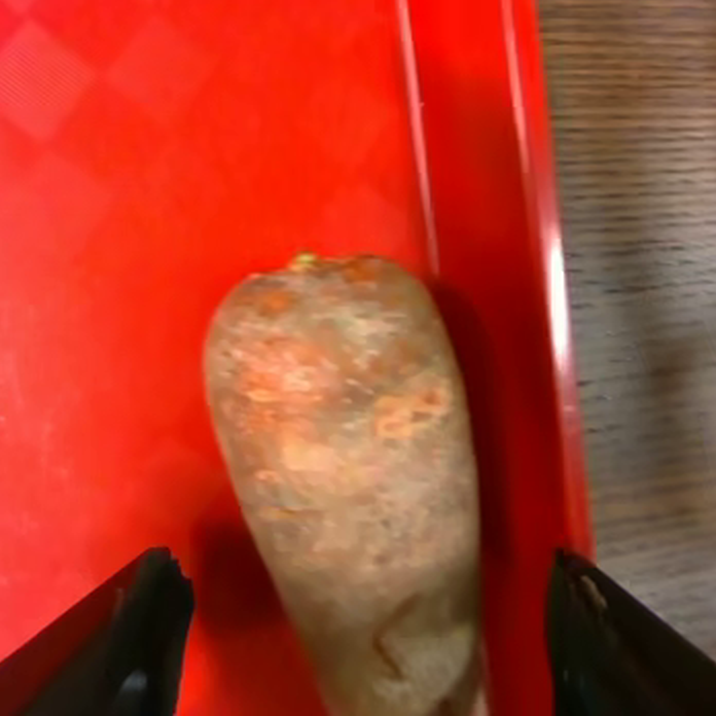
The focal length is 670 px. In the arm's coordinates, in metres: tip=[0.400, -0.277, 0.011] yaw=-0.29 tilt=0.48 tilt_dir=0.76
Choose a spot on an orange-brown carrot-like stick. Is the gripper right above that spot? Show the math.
Orange-brown carrot-like stick: pixel (348, 470)
Going straight down, the gripper lands at: (360, 584)
Offset right in the picture: about -0.006 m
Offset up in the picture: about 0.021 m
Picture right, in the arm's axes = (cos(yaw), sin(yaw)) = (cos(-0.29), sin(-0.29)) = (0.958, -0.286)
Picture up, in the arm's axes = (-sin(yaw), cos(yaw)) = (0.286, 0.958)
Move = offset right * picture right + offset up * picture up = -0.006 * (0.958, -0.286) + 0.021 * (0.286, 0.958) = (0.000, 0.022) m
Target = tip + move = (0.400, -0.277) + (0.000, 0.022) = (0.400, -0.255) m
Distance to move = sqrt(0.000^2 + 0.022^2) = 0.022 m
Lined up (within 0.02 m)? 0.022 >= 0.02, so no
